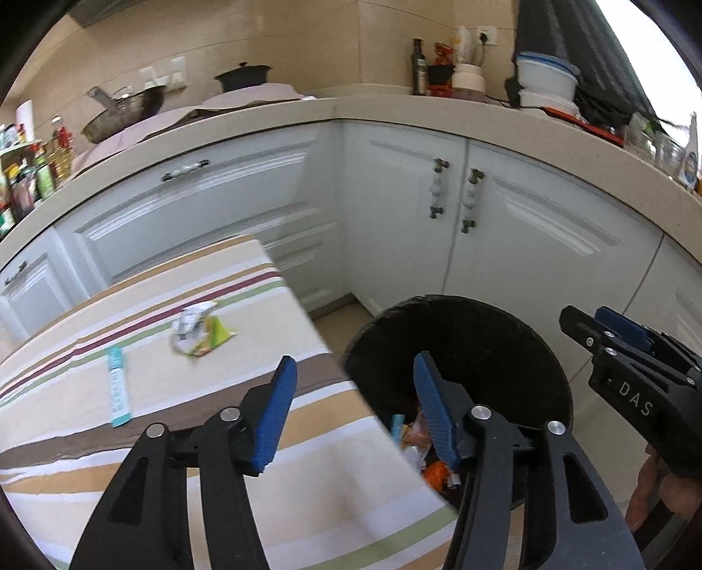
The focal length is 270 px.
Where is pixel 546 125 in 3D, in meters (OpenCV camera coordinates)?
(0.239, -0.211, 0.220)

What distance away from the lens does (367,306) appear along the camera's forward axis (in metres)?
0.943

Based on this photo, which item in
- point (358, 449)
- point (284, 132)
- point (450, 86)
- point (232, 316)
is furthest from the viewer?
point (450, 86)

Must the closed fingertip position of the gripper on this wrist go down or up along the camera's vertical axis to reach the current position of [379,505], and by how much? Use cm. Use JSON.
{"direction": "down", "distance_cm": 8.2}

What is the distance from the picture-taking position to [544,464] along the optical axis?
50 mm

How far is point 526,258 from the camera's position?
0.368 metres

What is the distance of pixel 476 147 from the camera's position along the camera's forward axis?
0.358 metres

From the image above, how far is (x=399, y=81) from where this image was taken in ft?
2.189

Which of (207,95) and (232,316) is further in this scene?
(207,95)

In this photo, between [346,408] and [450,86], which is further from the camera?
[450,86]

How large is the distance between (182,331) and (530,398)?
0.400 meters

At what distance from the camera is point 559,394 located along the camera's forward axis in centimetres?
23.3

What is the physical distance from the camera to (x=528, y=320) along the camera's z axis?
405mm

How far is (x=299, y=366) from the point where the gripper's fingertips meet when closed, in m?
0.075

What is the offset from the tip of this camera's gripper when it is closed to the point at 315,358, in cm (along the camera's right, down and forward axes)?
(-2.9, 1.3, 6.6)

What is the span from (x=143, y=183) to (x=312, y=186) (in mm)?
451

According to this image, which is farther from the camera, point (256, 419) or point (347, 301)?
point (347, 301)

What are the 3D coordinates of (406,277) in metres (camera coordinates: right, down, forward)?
(0.132, -0.042, 0.681)

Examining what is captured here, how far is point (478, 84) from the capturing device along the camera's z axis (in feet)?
1.898

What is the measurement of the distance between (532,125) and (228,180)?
624 millimetres

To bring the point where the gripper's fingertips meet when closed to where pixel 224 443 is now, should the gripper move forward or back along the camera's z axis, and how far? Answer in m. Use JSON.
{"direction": "back", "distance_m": 0.071}

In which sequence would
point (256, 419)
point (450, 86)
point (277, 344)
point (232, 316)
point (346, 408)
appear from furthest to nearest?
point (450, 86), point (232, 316), point (277, 344), point (346, 408), point (256, 419)

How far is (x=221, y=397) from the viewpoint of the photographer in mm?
169

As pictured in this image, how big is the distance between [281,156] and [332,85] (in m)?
0.426

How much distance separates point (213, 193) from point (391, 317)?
526mm

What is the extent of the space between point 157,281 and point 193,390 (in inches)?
7.76

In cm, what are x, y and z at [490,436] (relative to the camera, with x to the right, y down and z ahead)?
(3.9, 4.1, 6.3)
